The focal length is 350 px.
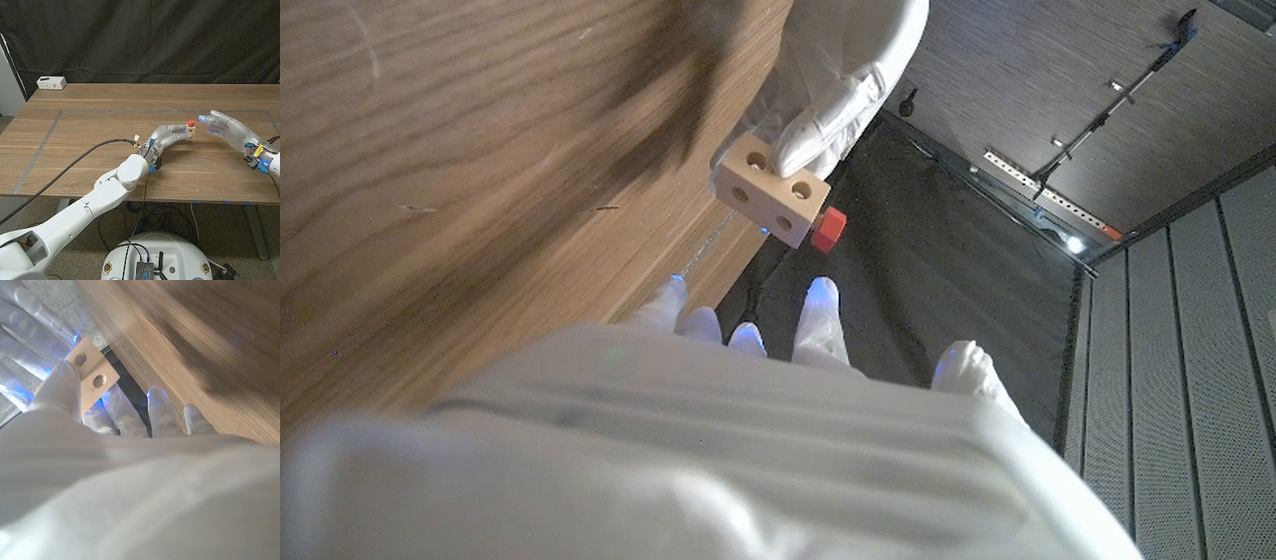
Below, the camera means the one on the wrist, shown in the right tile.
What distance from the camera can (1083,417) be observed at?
5.102 feet

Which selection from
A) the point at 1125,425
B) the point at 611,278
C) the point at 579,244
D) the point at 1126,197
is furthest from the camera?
the point at 1126,197

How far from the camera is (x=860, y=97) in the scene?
0.707ft

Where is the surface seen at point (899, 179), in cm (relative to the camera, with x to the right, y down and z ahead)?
(34.1, -30.8, 102.7)

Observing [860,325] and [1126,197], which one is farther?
[1126,197]

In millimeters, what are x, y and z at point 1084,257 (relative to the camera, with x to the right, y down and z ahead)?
(1818, -192, 2084)

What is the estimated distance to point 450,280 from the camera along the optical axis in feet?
0.573

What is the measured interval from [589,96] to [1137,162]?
2.431 metres

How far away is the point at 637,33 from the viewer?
19.9 centimetres

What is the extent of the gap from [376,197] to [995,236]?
1198mm

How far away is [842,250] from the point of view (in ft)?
2.849

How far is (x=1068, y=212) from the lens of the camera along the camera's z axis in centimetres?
202.4

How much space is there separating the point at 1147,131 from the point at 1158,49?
1.093 ft

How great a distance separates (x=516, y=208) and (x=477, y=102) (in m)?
0.056

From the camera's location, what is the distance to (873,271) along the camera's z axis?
0.864 meters

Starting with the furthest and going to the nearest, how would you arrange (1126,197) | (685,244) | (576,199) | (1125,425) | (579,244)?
(1126,197), (1125,425), (685,244), (579,244), (576,199)

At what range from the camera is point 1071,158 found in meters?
1.839

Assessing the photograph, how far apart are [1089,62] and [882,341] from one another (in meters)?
1.736

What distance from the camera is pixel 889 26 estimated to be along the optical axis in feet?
0.659

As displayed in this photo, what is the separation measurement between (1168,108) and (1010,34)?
0.736m

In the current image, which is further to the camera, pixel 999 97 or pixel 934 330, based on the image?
pixel 999 97

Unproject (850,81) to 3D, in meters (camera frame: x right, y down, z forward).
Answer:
(0.041, -0.120, 0.213)

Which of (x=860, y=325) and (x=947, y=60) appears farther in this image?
(x=947, y=60)
